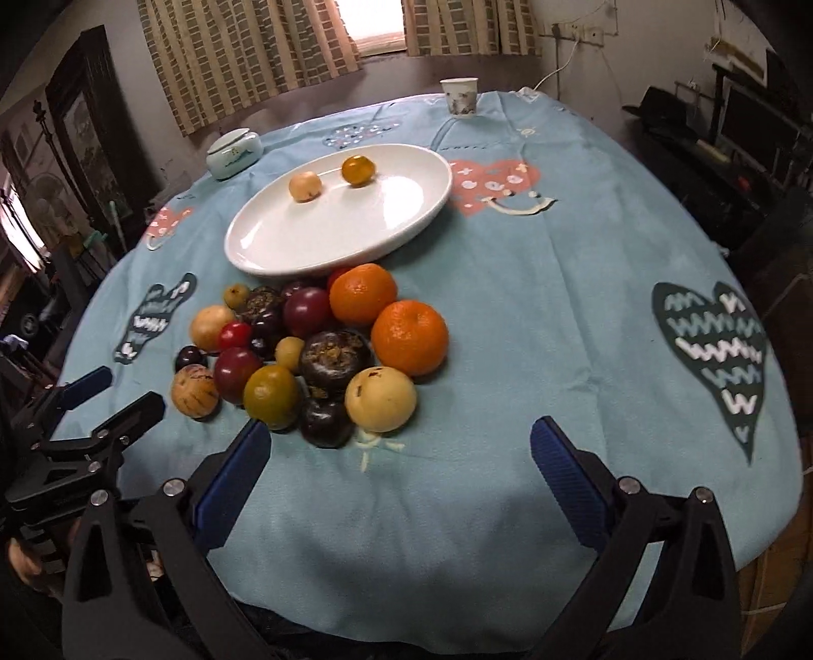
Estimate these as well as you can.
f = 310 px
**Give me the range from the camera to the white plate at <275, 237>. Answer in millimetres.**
roughly 324 mm

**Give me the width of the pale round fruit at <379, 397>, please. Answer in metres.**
roughly 0.039 m

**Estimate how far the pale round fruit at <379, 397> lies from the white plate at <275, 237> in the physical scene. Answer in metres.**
roughly 0.256 m

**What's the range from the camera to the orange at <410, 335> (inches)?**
roughly 6.8 in

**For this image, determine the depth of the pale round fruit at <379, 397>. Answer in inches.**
roughly 6.2 in

